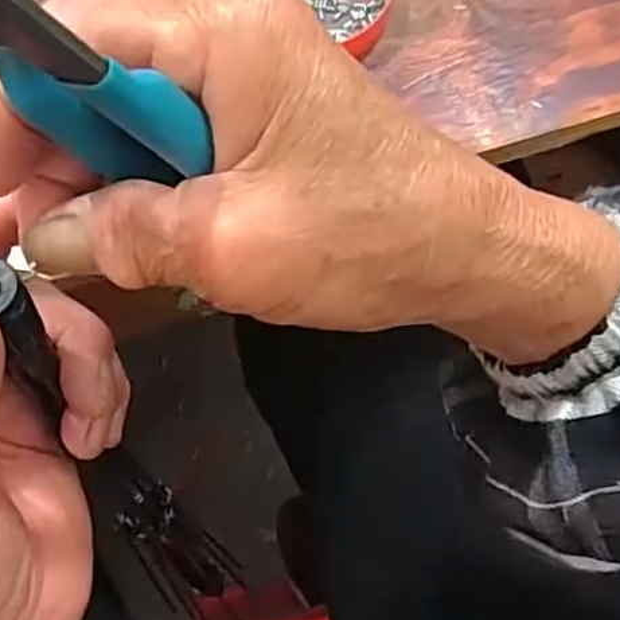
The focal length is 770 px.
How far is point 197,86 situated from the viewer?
153 mm

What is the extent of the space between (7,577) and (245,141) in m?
0.129

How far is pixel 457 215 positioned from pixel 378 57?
8.85 inches

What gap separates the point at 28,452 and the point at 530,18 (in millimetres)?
300

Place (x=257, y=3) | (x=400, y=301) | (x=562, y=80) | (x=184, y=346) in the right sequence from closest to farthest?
(x=257, y=3), (x=400, y=301), (x=562, y=80), (x=184, y=346)

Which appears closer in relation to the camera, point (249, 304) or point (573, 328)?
point (249, 304)

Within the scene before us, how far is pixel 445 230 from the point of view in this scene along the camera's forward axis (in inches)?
6.32

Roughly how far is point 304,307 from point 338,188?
2.6 cm

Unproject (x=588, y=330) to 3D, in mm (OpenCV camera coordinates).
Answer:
(68, 5, 188)

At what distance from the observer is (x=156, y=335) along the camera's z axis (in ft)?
3.455

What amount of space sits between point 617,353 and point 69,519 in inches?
6.51

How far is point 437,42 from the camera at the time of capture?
36.5cm

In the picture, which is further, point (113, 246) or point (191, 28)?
point (113, 246)

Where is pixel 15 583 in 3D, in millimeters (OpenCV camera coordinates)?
(-77, 71, 202)

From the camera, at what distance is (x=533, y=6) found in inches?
14.68

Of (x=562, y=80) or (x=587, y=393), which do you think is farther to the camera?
(x=562, y=80)

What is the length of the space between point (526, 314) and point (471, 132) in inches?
7.39

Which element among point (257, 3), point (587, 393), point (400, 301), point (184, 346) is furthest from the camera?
point (184, 346)

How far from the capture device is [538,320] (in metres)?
0.185

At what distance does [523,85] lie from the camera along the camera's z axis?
35.9 cm

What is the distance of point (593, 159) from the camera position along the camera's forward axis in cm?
122.6

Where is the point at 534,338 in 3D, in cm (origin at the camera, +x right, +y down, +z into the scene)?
(5.6, 0.7, 19.2)

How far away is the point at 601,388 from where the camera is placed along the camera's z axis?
0.194 m
